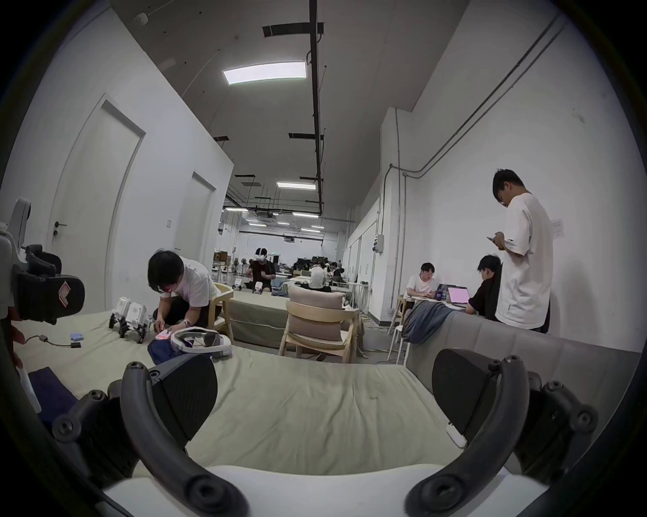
Query: Which is closer: pixel [382, 366], pixel [394, 169]?
Result: Pixel [382, 366].
Query: From where the camera stands, is pixel [332, 211] or pixel [383, 160] closer?
Result: Pixel [383, 160].
Query: Determine the distance from pixel [382, 366] to pixel [332, 211]. In meters, please.
Result: Approximately 7.84 meters.
